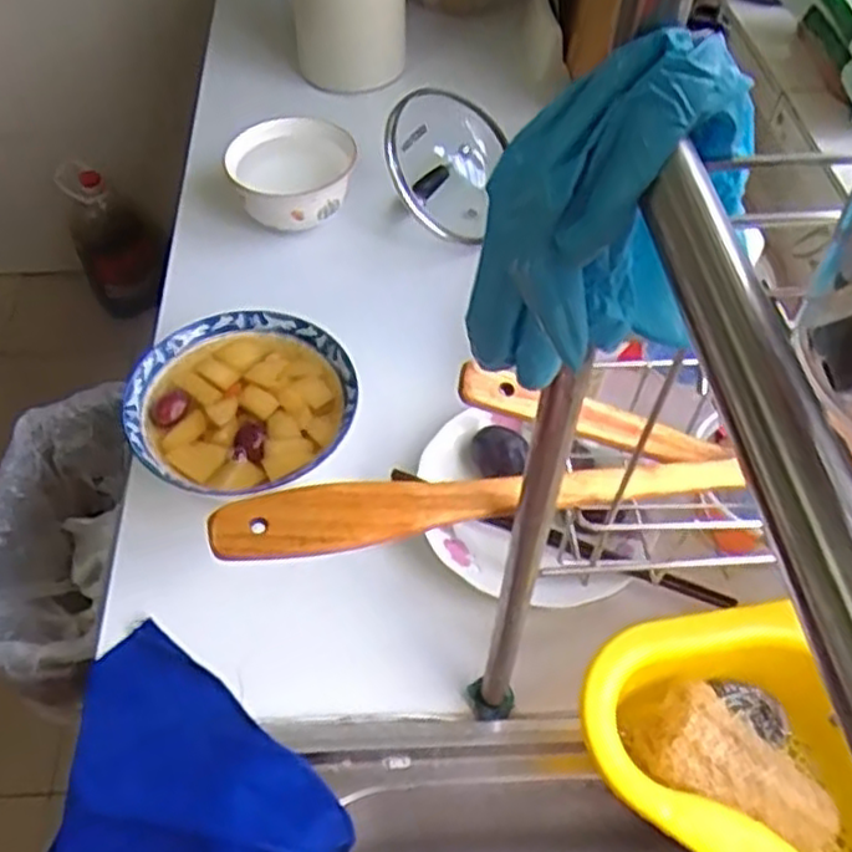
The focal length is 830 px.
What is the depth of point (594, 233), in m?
0.198
